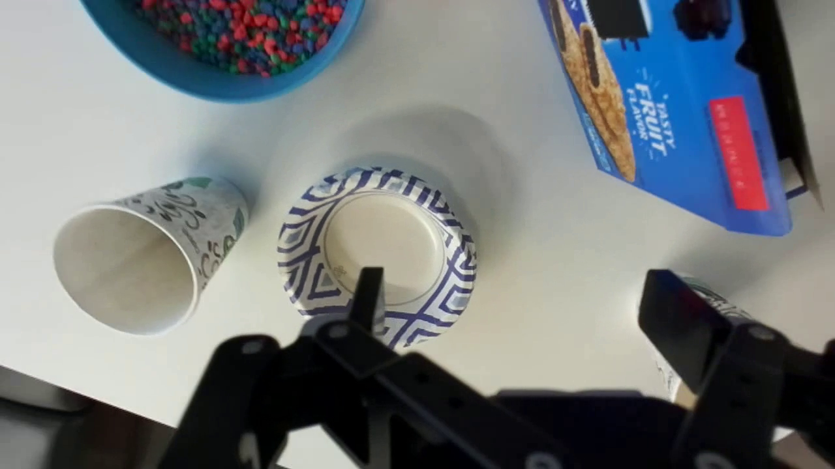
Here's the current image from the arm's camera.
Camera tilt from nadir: 23 deg
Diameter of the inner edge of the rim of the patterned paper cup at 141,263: 80 mm
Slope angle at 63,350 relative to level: 0 deg
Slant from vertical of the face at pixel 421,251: 90 deg
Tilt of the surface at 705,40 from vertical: 34 deg
